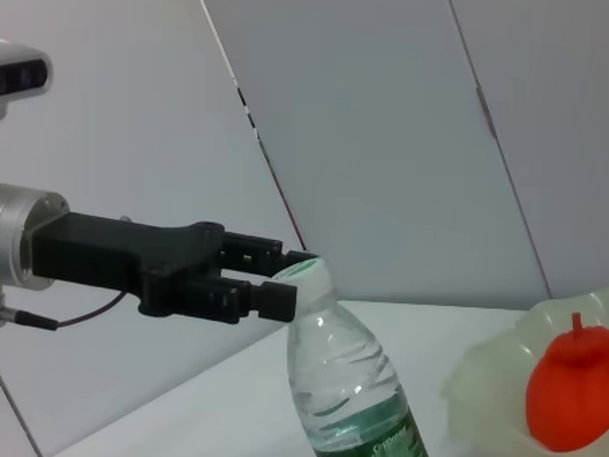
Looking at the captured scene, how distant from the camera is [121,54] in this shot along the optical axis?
0.960m

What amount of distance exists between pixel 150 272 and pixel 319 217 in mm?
608

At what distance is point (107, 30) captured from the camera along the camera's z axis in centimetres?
95.3

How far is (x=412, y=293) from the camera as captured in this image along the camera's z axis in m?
0.922

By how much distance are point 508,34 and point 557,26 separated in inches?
1.93

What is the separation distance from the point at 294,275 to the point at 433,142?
392 mm

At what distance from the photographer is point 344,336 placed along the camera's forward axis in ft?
1.435

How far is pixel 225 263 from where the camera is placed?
1.532 feet

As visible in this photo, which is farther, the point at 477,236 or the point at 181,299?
the point at 477,236

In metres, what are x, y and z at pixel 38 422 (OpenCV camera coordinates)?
(-0.288, 0.211, 0.898)

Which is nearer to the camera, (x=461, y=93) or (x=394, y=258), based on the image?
(x=461, y=93)

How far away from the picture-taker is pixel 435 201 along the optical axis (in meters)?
0.821

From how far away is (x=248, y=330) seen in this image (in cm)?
102.9

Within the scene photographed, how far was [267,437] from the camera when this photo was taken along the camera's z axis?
0.708 m

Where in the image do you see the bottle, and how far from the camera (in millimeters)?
(367, 446), 429 millimeters

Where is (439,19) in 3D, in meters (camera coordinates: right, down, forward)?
(0.117, -0.180, 0.711)

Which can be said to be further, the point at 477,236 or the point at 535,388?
the point at 477,236

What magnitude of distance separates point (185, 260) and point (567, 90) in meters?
0.357
